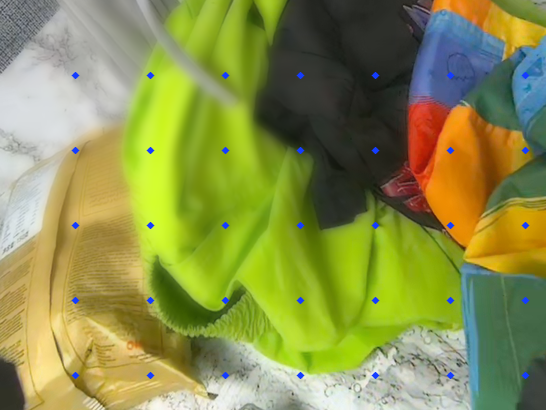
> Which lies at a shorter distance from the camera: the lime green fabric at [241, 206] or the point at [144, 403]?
The lime green fabric at [241, 206].
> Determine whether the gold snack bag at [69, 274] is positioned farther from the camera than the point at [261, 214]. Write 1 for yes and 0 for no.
1
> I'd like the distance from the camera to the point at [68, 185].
466 mm.
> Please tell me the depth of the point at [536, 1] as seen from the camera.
450 mm.
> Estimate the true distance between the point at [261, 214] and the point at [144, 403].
232 mm.
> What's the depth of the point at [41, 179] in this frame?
505 mm.
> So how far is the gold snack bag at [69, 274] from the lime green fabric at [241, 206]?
199 mm.
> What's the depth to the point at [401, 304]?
289 mm.
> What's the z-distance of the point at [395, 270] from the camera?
283 mm.
